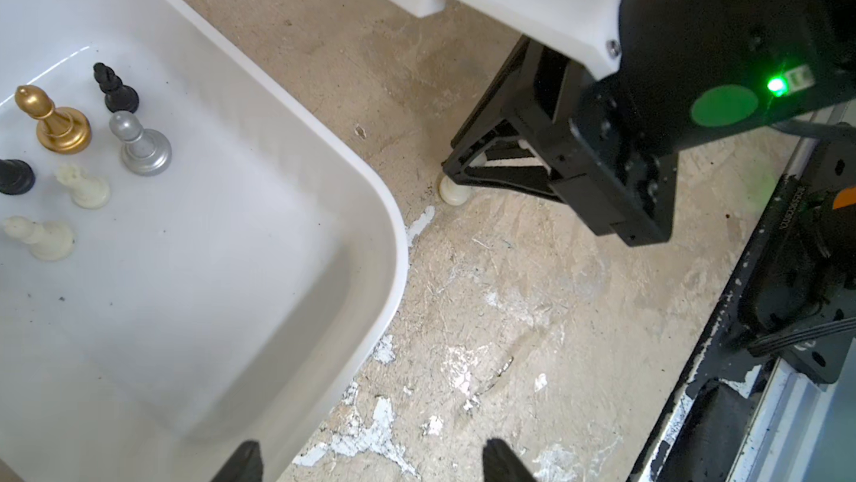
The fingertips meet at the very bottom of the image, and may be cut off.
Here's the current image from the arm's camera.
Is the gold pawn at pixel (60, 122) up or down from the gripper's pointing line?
up
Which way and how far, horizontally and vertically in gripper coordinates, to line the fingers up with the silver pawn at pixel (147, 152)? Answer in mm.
126 mm left; 29 mm up
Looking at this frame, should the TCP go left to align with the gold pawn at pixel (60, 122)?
yes
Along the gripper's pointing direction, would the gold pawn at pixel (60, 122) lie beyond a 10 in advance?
no
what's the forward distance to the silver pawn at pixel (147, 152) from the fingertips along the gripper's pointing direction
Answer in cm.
15.2 cm
